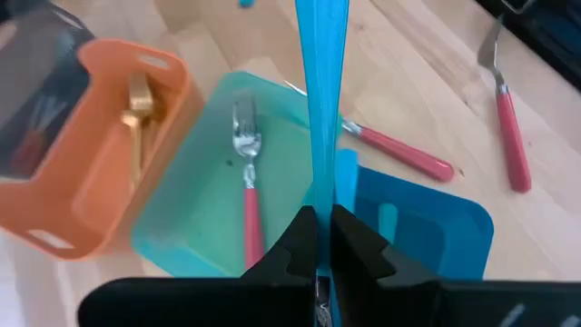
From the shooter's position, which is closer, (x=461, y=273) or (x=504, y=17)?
(x=461, y=273)

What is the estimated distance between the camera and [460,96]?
0.304 meters

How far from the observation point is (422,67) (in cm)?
32.1

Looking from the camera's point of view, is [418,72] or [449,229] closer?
[449,229]

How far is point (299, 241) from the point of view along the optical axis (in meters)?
0.075

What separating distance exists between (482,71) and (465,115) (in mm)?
56

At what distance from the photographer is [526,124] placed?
286 millimetres

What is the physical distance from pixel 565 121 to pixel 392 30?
0.196 m

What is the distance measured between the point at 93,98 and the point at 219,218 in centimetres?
19.8

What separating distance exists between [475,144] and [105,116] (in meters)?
0.408

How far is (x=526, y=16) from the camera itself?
309mm

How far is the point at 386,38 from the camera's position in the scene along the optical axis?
33.9 cm

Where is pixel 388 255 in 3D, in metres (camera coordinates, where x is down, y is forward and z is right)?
(0.021, 0.068, 0.022)

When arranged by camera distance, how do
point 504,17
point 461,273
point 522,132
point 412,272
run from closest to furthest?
point 412,272, point 461,273, point 522,132, point 504,17

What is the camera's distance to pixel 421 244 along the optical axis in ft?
0.880

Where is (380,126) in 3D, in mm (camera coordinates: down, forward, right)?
(-42, 309, 92)

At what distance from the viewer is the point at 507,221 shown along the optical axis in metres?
0.264

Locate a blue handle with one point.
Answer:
(320, 83)
